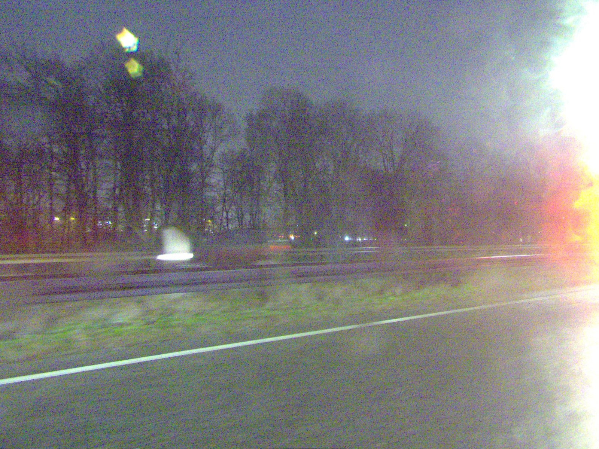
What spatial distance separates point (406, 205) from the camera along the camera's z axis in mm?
27217

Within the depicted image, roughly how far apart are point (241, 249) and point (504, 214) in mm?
55466

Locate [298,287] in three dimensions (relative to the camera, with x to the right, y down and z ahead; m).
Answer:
(-0.01, 1.17, 7.08)

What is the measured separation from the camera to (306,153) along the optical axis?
77.2ft

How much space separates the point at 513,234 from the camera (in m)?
33.3

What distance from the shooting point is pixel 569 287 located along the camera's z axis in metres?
8.93

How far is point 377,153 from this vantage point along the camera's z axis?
25732mm

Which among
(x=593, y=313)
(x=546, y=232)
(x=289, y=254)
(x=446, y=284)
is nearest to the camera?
(x=593, y=313)

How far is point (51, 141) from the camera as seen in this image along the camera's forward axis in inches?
1339

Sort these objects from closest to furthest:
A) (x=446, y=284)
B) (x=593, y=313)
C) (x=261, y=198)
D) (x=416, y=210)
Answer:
(x=593, y=313)
(x=446, y=284)
(x=261, y=198)
(x=416, y=210)

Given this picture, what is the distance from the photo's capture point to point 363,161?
26721 millimetres

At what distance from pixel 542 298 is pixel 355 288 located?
394 cm

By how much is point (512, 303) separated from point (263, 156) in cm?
1698

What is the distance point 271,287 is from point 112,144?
2178 cm

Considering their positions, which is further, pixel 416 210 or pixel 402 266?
pixel 416 210

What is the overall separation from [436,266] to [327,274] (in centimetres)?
309

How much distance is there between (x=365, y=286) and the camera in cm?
753

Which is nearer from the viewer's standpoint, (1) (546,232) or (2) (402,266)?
(2) (402,266)

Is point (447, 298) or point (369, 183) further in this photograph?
point (369, 183)

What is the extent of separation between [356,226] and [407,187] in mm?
4751

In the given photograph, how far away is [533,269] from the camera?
1085 centimetres

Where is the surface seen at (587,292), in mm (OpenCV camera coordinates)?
(6551, 1498, 8185)

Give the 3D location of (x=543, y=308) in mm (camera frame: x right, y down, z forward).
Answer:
(4493, 1481, 6635)
